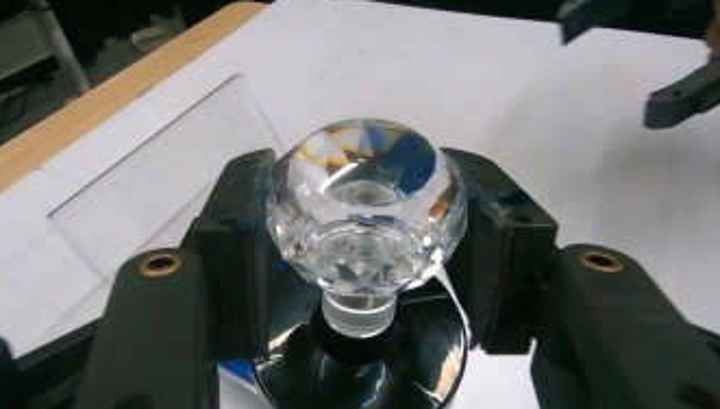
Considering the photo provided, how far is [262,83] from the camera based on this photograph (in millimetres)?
460

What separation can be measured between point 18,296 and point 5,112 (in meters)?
1.750

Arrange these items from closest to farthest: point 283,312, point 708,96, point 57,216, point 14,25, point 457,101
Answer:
point 283,312 → point 57,216 → point 708,96 → point 457,101 → point 14,25

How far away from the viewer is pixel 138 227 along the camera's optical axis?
24.2cm

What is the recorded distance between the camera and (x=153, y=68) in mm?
524

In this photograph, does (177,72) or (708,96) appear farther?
(177,72)

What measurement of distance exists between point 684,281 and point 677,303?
18mm

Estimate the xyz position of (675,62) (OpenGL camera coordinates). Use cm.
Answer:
(28.7, 13.0, -45.0)

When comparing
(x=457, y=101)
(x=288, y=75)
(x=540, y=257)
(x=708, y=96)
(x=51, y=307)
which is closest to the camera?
(x=540, y=257)

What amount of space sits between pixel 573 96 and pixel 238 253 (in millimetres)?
408

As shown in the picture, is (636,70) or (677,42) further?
(677,42)

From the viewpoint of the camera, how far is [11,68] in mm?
1501

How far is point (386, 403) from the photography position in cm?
9.8

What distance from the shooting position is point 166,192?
0.255 m

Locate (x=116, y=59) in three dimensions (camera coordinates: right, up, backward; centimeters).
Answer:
(-106.1, 62.9, -200.9)

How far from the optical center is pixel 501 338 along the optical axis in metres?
0.088

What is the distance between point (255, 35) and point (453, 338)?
19.83 inches

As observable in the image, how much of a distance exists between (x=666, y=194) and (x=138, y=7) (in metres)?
2.301

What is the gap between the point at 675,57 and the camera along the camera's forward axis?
1.496ft

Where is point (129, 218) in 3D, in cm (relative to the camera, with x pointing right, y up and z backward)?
(-11.9, -0.7, -23.7)

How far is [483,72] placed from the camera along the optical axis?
1.487 feet

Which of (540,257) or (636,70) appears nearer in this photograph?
(540,257)
